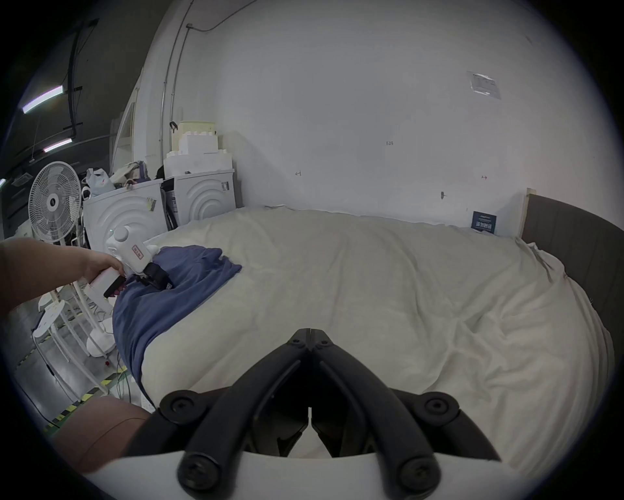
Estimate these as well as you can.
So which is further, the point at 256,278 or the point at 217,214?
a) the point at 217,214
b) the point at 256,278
a) the point at 217,214
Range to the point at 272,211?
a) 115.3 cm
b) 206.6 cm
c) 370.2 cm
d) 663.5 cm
a) 115.3 cm
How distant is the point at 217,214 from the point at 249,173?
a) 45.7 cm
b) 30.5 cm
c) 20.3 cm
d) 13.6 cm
a) 45.7 cm
